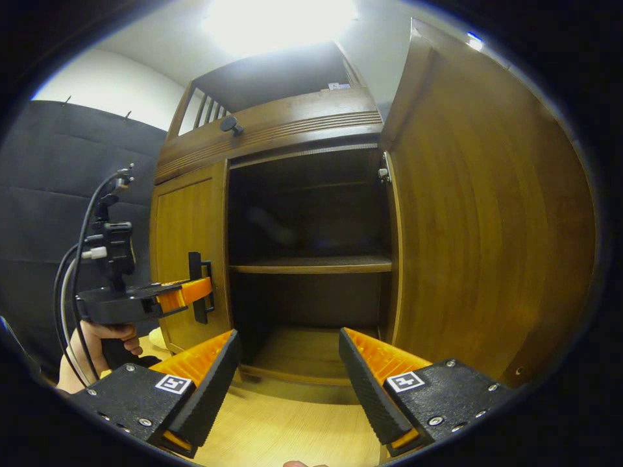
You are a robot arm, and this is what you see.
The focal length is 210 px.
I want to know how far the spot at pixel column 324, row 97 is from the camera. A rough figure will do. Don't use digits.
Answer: Thirteen inches
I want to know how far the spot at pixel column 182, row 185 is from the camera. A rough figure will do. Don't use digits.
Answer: Fifteen inches
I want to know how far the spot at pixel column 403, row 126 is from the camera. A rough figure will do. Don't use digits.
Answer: Eight inches
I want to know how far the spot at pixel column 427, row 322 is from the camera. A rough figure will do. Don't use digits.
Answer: Seven inches
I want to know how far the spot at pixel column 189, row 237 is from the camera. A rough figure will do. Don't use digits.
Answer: Fourteen inches
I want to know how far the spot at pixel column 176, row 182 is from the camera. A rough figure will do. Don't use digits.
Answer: Fifteen inches
